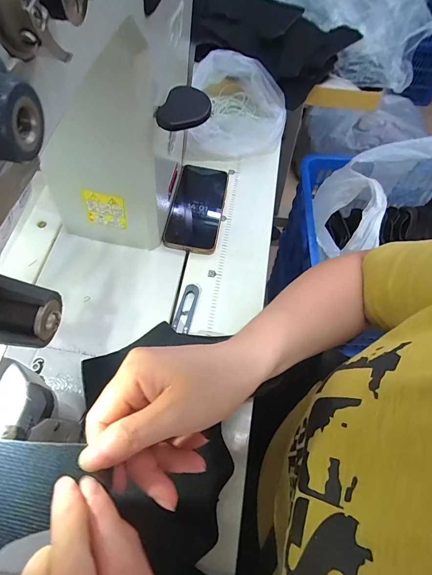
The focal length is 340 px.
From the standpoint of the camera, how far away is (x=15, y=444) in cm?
19.3

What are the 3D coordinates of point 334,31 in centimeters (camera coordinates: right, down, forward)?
(21.7, -47.0, 62.0)

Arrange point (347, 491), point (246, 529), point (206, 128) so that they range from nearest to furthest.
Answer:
point (347, 491) < point (246, 529) < point (206, 128)

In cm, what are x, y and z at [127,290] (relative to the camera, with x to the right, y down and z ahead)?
(-11.7, 0.4, 44.5)

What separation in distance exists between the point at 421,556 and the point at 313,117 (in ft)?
4.805

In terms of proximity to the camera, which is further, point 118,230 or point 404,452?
point 118,230

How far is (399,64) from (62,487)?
30.77 inches

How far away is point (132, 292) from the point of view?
1.461 feet

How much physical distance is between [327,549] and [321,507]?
0.071 ft

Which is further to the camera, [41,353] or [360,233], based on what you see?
[360,233]

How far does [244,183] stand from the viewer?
545mm

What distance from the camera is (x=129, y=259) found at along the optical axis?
467 millimetres

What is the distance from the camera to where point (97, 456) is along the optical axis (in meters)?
0.188

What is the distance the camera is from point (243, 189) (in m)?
0.538

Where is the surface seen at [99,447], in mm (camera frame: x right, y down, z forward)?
(-66, 90, 190)

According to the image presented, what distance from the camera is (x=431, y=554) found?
16.5 cm

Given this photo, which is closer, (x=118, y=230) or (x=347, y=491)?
(x=347, y=491)

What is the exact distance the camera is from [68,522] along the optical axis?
0.161 metres

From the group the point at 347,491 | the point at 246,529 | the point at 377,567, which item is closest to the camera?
the point at 377,567

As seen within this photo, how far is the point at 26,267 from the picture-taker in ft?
1.430

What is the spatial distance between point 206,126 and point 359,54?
314 mm

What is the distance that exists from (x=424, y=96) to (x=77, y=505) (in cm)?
214.3

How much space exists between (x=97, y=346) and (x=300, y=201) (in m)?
0.648
